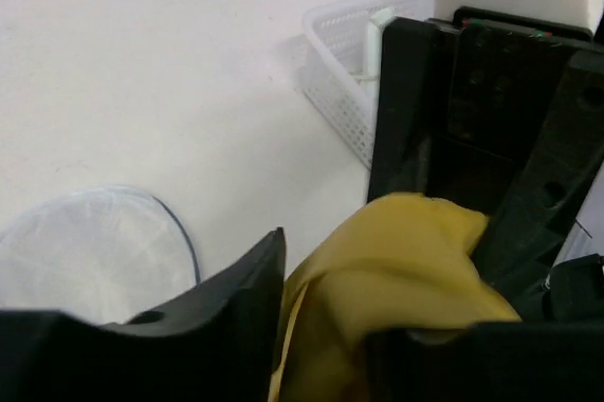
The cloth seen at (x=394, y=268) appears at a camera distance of 10.4 cm.
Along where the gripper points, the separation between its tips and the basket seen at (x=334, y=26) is 41.2 cm.
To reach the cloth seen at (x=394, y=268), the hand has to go right.
